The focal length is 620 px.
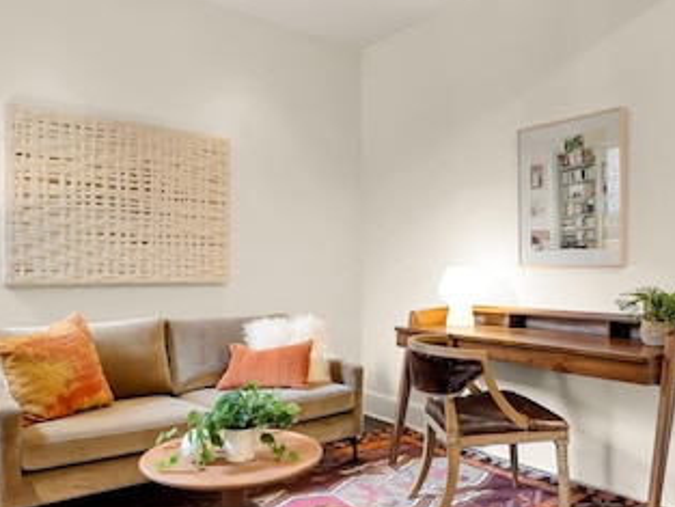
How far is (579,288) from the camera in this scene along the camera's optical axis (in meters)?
3.17

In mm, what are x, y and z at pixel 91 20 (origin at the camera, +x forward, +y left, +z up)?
(3612, 1359, 1296)

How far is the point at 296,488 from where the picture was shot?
3060 millimetres

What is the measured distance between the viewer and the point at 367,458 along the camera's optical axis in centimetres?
352

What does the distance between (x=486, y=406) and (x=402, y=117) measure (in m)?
2.35

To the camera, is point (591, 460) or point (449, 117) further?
point (449, 117)

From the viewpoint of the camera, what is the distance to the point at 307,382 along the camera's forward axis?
135 inches

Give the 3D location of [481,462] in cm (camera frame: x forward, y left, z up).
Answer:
(339, -82, -117)

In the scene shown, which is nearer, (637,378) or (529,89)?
(637,378)

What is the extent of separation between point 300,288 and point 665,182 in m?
2.46

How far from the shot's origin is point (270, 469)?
2.22 metres

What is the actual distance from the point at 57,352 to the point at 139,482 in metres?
0.68

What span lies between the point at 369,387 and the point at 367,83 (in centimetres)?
229

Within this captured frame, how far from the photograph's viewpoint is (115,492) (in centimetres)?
311

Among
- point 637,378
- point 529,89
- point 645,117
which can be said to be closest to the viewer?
point 637,378

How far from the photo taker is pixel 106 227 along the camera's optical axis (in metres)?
3.57

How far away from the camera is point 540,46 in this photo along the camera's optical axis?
11.3ft

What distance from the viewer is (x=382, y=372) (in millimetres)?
4487

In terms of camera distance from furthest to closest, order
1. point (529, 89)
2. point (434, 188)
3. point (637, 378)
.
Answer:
point (434, 188) → point (529, 89) → point (637, 378)

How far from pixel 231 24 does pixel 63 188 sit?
154 centimetres

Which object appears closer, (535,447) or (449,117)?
(535,447)

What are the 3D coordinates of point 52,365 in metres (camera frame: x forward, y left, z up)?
(2.81, 1.24, -0.50)

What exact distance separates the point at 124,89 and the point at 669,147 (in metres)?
2.94
